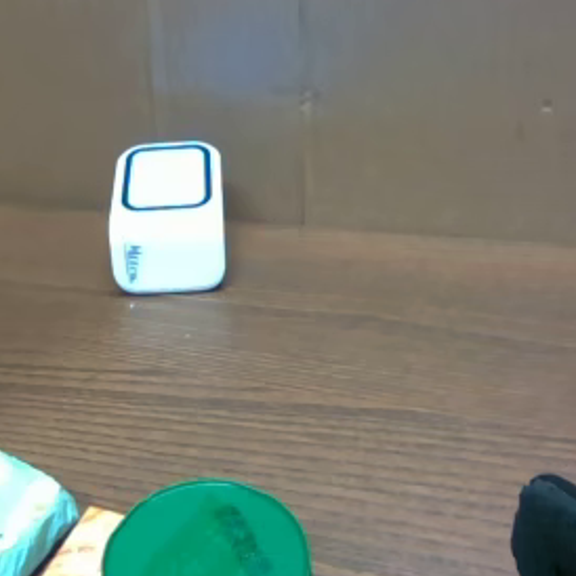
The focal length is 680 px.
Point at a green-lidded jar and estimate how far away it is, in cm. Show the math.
Location: (209, 545)
Edges: (104, 558), (310, 558)
Size in pixels = 310 - 104 = 206 px
Physical size ≈ 6.4 cm
Depth = focal length * physical size / size in pixels = 680 * 6.4 / 206 = 21.1 cm
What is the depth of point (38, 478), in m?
0.323
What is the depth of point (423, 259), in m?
0.564
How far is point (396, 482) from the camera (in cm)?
34.3
